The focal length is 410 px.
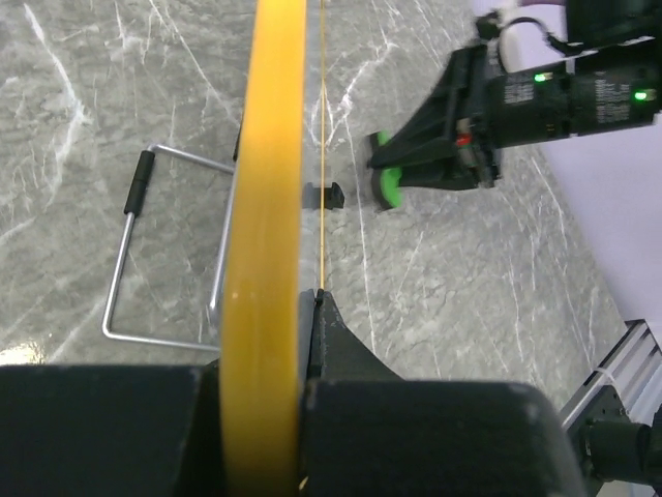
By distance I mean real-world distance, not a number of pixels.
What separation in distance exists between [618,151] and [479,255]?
32.7cm

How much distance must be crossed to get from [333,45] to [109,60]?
0.815ft

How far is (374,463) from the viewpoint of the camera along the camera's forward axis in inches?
1.14

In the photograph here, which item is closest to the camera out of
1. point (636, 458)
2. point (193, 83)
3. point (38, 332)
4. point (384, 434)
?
point (384, 434)

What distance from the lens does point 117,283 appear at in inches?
11.00

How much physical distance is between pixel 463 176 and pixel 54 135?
1.030 ft

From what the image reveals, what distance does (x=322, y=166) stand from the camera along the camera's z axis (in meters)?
0.40

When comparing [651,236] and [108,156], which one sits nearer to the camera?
[108,156]

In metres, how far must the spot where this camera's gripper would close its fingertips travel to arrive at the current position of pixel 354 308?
0.23

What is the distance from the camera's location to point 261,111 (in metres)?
0.06

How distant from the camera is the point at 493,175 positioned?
0.34 metres

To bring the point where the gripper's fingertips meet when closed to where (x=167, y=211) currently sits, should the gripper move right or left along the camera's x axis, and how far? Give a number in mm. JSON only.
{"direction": "left", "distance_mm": 120}

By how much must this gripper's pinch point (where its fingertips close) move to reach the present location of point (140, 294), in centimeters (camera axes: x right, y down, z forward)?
(-12.8, 1.3, 13.6)

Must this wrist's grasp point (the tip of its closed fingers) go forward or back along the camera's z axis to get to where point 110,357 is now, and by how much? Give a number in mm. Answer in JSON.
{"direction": "forward", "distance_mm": 115}

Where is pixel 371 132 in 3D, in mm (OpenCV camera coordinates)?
(48, -135, 458)

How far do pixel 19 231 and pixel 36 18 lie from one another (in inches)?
6.71

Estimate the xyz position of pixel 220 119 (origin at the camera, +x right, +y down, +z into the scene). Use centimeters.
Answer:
(-9.7, -11.8, 36.1)

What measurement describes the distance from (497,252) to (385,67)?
0.892 feet

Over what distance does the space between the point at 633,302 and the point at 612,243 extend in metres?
0.11

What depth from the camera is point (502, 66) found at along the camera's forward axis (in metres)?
0.35

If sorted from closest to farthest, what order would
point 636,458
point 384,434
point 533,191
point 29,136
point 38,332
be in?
1. point 384,434
2. point 38,332
3. point 29,136
4. point 636,458
5. point 533,191

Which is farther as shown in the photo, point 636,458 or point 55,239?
point 636,458

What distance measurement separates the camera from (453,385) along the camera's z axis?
0.03 metres

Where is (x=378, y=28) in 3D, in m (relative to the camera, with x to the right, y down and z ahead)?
(0.063, -0.289, 0.522)

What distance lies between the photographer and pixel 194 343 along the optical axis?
11.59 inches

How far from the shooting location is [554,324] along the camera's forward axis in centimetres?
53.3
